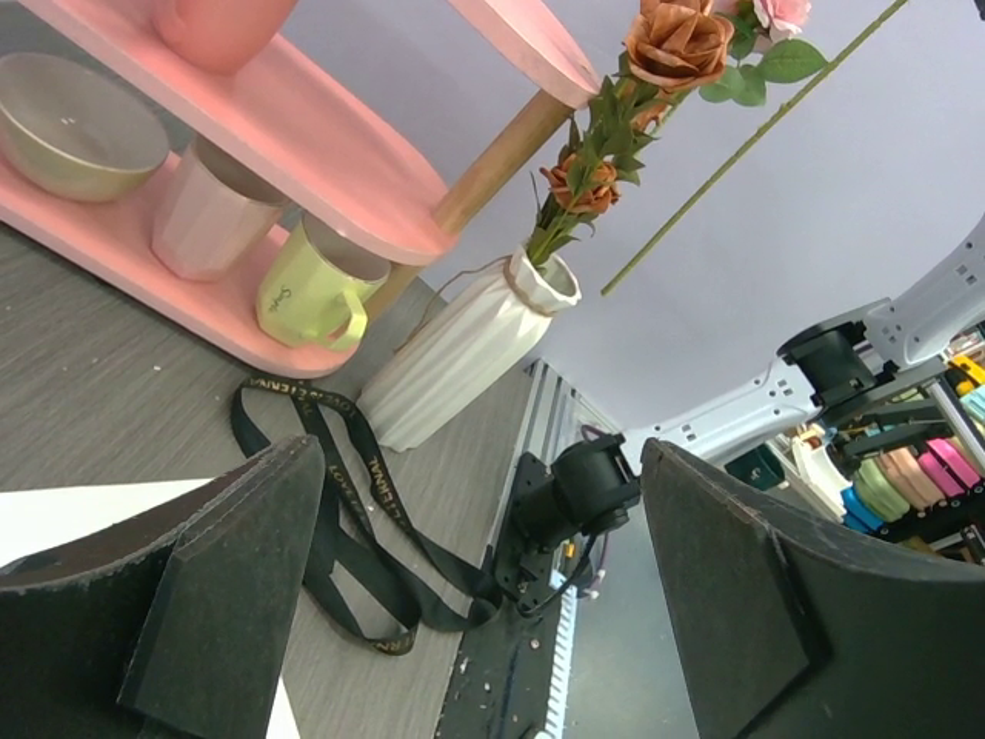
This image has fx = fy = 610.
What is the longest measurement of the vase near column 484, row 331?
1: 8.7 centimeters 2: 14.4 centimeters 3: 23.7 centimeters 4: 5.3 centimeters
3

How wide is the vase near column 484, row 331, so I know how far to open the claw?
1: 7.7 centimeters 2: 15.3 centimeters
1

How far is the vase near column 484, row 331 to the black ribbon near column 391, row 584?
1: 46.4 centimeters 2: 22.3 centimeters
2

